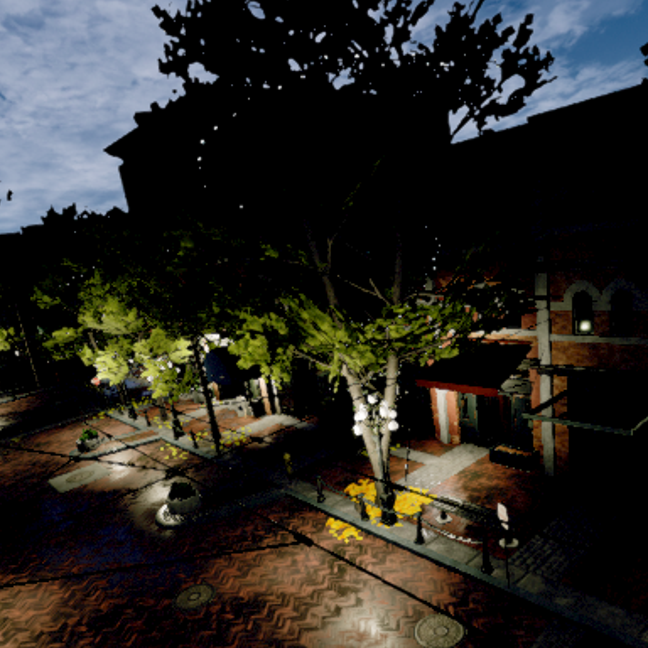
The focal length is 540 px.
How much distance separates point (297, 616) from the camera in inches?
438

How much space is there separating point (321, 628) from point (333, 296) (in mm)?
8151

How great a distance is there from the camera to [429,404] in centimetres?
1962

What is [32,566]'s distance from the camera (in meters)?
15.3

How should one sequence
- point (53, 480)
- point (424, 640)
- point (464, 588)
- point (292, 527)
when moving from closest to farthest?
point (424, 640) → point (464, 588) → point (292, 527) → point (53, 480)

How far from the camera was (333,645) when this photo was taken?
397 inches

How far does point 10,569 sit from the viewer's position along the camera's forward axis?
1532 cm

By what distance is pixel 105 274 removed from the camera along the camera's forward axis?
2649cm

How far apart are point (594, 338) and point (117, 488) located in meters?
17.1

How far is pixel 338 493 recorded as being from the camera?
16.4m

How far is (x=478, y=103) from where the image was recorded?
11.5 metres

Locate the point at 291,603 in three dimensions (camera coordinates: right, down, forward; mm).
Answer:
(-736, 6406, 11632)

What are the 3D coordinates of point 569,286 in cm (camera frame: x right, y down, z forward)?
(644, -93, 1408)

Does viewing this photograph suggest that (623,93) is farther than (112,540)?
No

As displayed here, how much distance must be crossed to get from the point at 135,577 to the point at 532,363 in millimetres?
12510

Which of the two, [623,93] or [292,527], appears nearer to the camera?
[623,93]

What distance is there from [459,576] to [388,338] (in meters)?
5.72

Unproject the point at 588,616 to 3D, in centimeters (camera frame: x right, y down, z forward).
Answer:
(511, 564, 951)

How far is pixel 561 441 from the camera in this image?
15021mm

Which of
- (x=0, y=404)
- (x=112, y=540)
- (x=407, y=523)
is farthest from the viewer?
(x=0, y=404)

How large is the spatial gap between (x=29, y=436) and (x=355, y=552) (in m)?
23.2

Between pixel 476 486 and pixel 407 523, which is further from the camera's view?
pixel 476 486

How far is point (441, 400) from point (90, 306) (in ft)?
56.1
